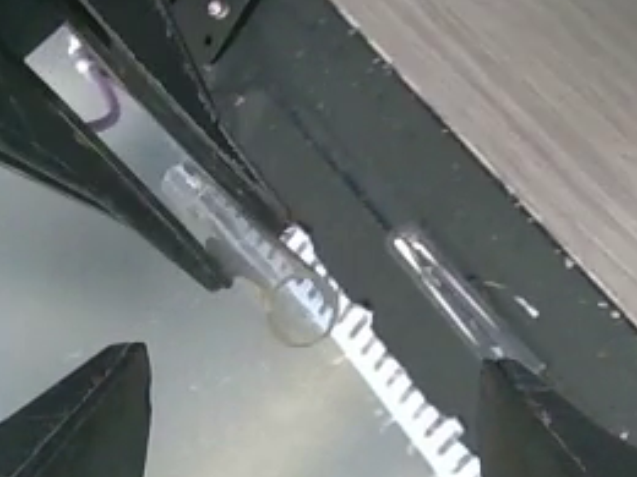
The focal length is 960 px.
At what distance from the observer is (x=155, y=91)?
202 millimetres

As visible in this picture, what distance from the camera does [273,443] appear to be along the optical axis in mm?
549

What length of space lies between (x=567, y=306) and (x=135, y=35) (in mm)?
288

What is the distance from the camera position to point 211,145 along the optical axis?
0.213 m

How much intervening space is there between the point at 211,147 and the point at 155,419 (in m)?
0.430

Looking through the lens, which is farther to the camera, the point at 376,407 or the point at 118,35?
the point at 376,407

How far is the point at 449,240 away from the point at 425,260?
0.057ft

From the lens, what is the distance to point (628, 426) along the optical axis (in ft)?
1.362

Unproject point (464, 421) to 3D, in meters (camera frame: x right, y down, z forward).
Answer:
(0.071, 0.089, 0.466)

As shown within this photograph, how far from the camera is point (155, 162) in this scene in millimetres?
561

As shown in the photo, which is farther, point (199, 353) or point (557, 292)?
point (199, 353)

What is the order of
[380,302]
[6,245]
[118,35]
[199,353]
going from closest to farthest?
[118,35]
[380,302]
[199,353]
[6,245]

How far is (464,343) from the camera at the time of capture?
0.464 meters

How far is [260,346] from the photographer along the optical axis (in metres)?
0.551

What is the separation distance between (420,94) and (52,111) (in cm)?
30.3

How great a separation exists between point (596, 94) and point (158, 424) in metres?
0.348

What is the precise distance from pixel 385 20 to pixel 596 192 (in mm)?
141

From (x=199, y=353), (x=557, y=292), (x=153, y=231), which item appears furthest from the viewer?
(x=199, y=353)

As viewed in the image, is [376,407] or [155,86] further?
[376,407]

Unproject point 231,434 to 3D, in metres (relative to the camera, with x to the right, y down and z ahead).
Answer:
(-0.052, 0.117, 0.570)

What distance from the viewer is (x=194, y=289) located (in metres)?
0.584

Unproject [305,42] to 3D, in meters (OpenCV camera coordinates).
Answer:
(-0.007, -0.105, 0.518)

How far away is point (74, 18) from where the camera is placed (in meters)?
0.199
